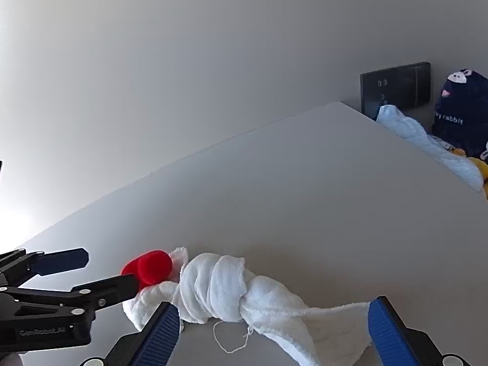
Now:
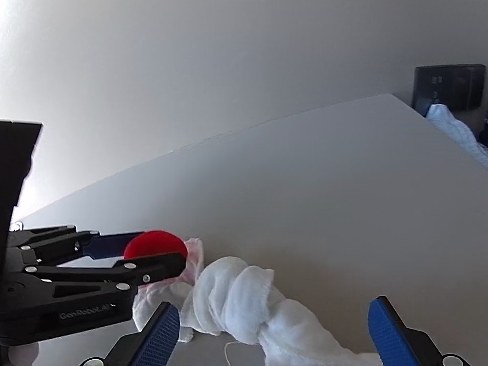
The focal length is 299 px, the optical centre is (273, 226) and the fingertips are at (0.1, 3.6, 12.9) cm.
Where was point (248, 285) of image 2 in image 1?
[226, 269]
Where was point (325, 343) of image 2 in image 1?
[295, 302]
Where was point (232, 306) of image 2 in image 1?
[214, 287]
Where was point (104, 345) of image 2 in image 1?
[104, 346]
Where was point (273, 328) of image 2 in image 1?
[251, 299]
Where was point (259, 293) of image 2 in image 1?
[235, 273]
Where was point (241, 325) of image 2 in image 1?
[224, 300]
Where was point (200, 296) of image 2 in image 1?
[186, 286]
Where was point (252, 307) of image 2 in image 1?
[232, 284]
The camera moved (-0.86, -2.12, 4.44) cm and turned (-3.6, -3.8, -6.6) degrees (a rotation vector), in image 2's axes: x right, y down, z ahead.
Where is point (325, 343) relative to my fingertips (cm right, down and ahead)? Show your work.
Same point in image 1: (295, 302)
Lens distortion: too large to triangulate
Depth ≈ 13.9 cm
Right of the camera ≈ 2.6 cm
Down from the camera ≈ 5.8 cm
From the fingertips = (right, down, depth) − fingertips = (2.6, 5.8, 13.9) − (0.1, 3.6, 12.9) = (2.5, 2.2, 1.0) cm
Would the fingertips close on that exact spot? no
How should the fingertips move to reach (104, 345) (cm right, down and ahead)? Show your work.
Same point in image 1: (104, 346)
Lens distortion: too large to triangulate
Depth ≈ 19.4 cm
Right of the camera ≈ -13.3 cm
Down from the camera ≈ 9.4 cm
From the fingertips = (right, down, depth) − fingertips = (-13.3, 9.4, 19.4) − (0.1, 3.6, 12.9) = (-13.4, 5.8, 6.5) cm
Would the fingertips close on that exact spot? no
